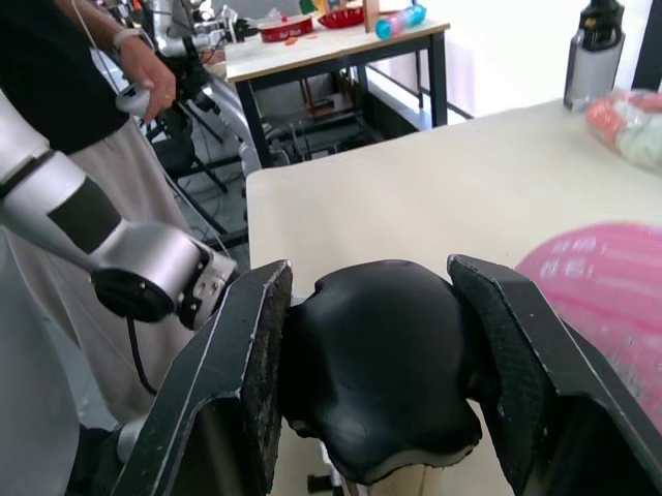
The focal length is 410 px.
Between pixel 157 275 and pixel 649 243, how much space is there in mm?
352

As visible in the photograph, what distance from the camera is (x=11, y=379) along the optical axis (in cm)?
25.0

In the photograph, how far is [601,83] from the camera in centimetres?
75.8

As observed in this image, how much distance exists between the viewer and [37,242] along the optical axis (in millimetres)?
310

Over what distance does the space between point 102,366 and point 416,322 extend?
929mm

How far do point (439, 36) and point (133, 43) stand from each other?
3.852 ft

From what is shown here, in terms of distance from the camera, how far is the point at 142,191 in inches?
32.58

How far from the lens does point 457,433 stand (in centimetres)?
6.9

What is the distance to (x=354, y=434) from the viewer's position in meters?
0.068

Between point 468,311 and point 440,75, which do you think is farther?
point 440,75

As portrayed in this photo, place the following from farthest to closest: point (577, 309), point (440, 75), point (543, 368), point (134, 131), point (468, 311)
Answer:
point (440, 75) > point (134, 131) > point (577, 309) > point (468, 311) > point (543, 368)

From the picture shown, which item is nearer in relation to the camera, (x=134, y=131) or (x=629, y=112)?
(x=629, y=112)

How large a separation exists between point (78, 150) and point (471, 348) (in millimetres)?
818

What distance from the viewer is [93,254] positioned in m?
0.325

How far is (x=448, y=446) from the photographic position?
0.069m

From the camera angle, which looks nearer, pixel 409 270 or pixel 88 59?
pixel 409 270

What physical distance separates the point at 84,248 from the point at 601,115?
2.485ft

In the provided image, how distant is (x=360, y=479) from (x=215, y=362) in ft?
0.108

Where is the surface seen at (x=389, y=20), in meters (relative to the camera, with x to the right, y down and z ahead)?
(0.221, -0.825, 1.476)

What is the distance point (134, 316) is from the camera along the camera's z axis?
341 millimetres

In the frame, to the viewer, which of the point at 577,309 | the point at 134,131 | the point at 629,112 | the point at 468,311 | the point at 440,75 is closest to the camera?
the point at 468,311

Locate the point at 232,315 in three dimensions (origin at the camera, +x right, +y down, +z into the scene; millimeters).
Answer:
(-17, 13, 71)

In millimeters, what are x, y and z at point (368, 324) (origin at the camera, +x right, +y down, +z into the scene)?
(7, 15, 75)
